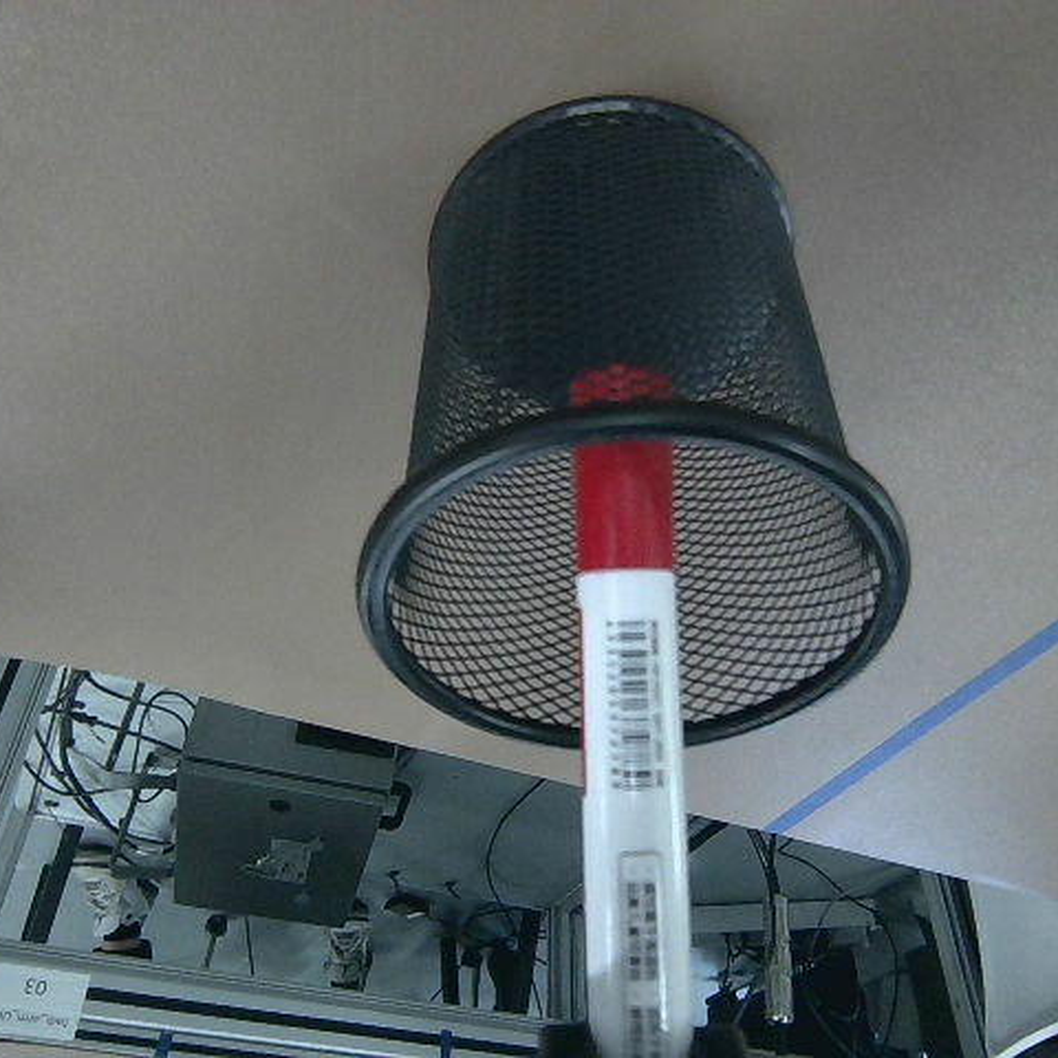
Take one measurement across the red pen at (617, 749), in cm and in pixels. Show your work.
Actual span ≈ 1.4 cm
Edges: (583, 751), (682, 748)
Apparent span = √((682 - 583)² + (751 - 748)²) = 99 px
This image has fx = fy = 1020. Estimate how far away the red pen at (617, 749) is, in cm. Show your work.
Distance = focal length · actual span / apparent span = 1020 · 1.4 / 99 = 14.4 cm
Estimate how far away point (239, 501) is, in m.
0.301
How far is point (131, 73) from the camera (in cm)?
20.7
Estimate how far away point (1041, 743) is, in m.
0.404
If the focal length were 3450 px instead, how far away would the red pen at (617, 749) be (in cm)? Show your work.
Distance = focal length · actual span / apparent span = 3450 · 1.4 / 99 = 48.8 cm
